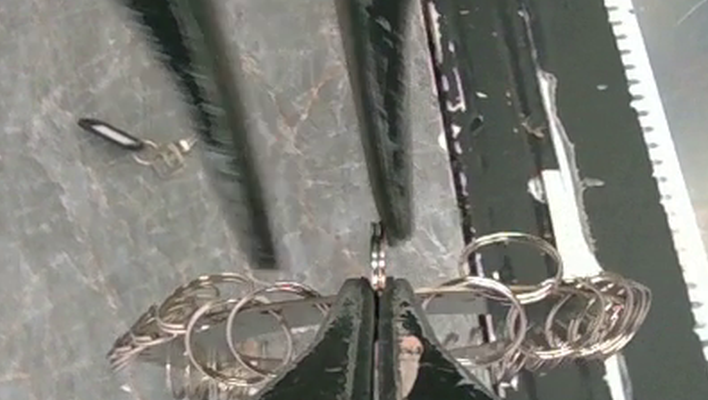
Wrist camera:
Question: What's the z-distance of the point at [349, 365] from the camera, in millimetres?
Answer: Approximately 101 mm

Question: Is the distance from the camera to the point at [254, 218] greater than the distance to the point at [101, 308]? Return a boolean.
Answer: False

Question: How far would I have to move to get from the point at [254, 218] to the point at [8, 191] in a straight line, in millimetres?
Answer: Approximately 440 mm

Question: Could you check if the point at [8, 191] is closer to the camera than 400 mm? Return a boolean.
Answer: False

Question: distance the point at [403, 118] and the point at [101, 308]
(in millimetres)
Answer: Approximately 397 mm

